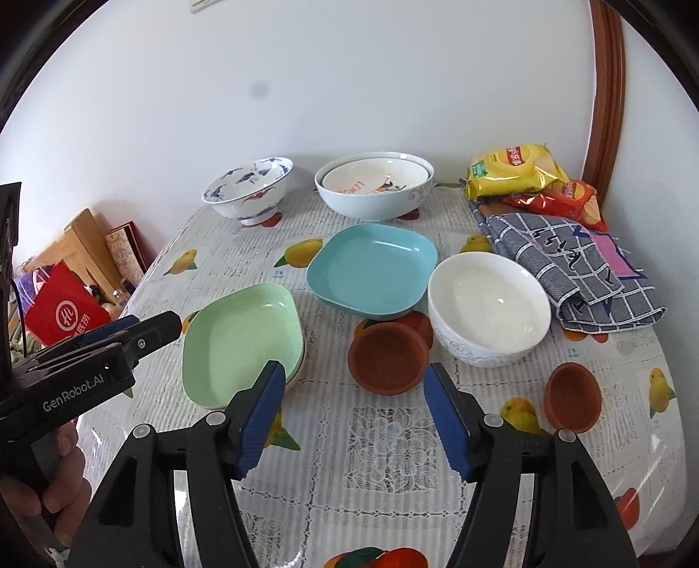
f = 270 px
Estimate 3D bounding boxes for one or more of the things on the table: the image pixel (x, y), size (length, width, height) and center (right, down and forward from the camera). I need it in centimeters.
small brown bowl: [390, 358], [6.8, 6.7, 2.8], [3.6, 7.3, 24.0] cm

